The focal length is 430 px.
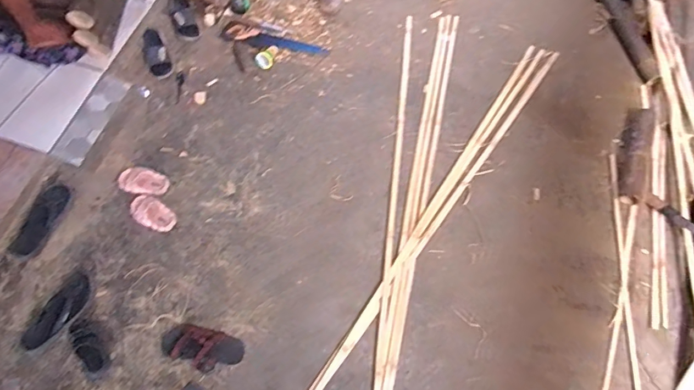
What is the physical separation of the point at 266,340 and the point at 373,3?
1629 mm

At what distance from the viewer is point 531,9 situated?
2133mm

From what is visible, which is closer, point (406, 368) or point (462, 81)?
point (406, 368)

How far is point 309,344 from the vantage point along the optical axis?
1.453 meters

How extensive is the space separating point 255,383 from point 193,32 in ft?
5.043

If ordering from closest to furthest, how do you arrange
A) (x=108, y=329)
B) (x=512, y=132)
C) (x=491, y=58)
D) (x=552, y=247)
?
(x=108, y=329) → (x=552, y=247) → (x=512, y=132) → (x=491, y=58)

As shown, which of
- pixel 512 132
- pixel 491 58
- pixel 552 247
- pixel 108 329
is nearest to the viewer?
pixel 108 329

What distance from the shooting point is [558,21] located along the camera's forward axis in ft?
6.888

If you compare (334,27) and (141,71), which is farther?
(334,27)

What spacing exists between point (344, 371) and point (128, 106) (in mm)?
1356

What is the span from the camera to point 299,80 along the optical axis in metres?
1.911

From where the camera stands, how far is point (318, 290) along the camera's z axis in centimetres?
152.9

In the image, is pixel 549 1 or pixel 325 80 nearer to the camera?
pixel 325 80

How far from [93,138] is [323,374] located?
1273 mm

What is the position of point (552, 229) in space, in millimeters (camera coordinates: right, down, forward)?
(791, 132, 1653)

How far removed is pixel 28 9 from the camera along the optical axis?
1.769 metres

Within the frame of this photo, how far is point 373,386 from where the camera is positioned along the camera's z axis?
1393mm

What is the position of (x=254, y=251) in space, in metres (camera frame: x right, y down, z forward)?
(-0.341, 0.208, 1.585)

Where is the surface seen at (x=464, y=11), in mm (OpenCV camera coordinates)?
(580, -905, 2117)

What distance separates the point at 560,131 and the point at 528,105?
17.6cm

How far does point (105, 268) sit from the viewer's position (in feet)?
4.986

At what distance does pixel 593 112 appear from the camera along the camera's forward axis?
1.893 metres

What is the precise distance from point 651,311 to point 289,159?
4.795ft
